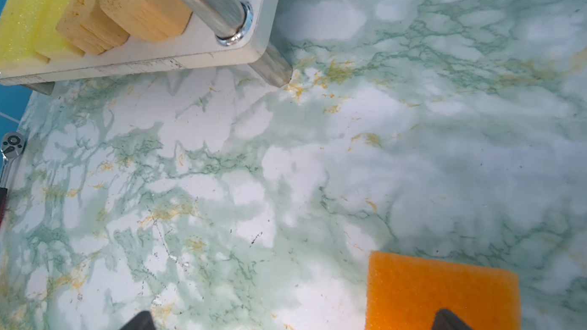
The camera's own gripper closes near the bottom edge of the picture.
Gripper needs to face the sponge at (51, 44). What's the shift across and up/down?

Left: 0.247 meters, up: 0.058 meters.

